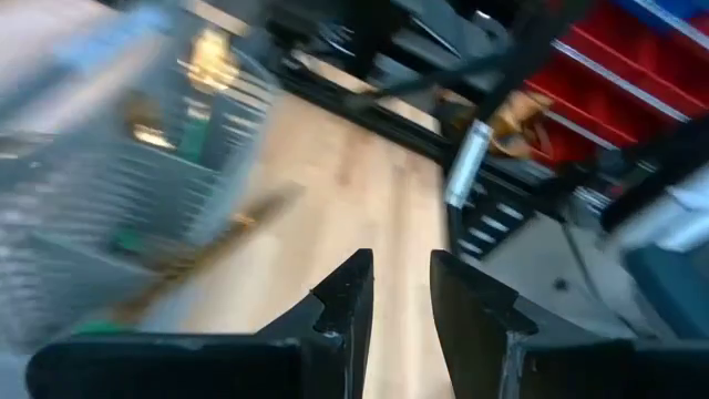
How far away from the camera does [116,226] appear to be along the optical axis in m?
0.317

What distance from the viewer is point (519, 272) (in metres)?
1.788

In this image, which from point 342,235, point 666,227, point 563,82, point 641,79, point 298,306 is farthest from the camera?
point 563,82

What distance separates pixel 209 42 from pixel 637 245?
187.1 cm

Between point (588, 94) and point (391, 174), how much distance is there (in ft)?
6.793

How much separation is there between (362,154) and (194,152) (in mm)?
300

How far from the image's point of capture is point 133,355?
0.035 metres

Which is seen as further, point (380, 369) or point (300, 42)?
point (300, 42)

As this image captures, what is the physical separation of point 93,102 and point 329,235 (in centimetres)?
32.8

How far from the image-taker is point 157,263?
326 millimetres

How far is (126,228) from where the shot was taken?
0.325 metres

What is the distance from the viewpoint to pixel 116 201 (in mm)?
296

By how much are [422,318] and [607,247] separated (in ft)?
7.473

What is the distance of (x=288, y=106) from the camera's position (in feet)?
1.975

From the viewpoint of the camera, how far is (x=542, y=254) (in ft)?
6.561

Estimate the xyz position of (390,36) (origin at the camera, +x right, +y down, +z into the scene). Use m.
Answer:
(0.082, -0.417, 0.889)

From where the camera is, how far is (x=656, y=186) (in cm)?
161.7

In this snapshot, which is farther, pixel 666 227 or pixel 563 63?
pixel 563 63

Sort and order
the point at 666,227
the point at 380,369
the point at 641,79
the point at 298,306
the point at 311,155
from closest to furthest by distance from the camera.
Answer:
the point at 298,306 < the point at 380,369 < the point at 311,155 < the point at 666,227 < the point at 641,79

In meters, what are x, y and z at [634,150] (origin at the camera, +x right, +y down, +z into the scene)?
(0.474, -0.092, 0.608)

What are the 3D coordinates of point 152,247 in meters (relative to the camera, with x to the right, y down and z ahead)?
(-0.191, 0.041, 0.331)

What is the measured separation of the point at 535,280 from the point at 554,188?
1270 mm
